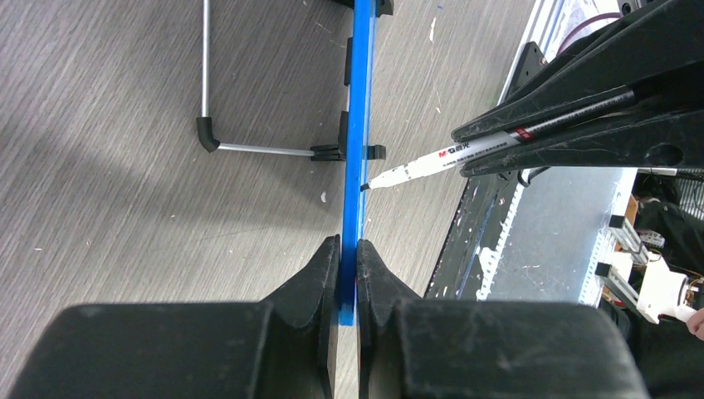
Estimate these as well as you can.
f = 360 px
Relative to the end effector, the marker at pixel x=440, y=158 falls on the right.
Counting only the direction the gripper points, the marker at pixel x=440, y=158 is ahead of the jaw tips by 0.046m.
